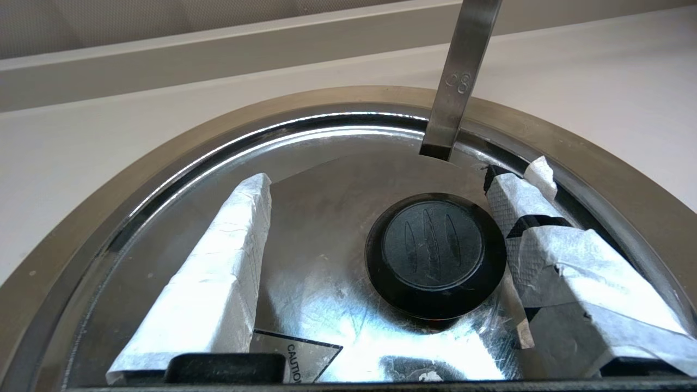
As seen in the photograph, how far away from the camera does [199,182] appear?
175 millimetres

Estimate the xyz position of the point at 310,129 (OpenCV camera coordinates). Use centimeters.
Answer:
(-2.3, -3.7, 19.5)

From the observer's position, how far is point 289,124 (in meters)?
0.191

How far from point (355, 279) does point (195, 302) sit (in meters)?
0.063

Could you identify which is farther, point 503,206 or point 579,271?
point 503,206

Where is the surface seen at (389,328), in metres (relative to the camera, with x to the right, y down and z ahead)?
(0.011, 0.040, 0.107)

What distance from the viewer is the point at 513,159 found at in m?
0.174

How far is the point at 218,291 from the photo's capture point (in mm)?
66

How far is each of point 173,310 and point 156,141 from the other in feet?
0.541

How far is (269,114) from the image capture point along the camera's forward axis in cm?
19.8

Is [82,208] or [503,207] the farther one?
[82,208]

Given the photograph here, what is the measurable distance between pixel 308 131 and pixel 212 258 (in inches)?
5.12

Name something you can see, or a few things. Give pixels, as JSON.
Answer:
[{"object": "black knob", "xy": [433, 248]}]

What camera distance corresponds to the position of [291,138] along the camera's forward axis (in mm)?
192

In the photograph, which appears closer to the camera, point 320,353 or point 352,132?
point 320,353

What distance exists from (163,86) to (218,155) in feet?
0.303

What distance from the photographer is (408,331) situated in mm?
106

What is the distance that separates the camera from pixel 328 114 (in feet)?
0.636
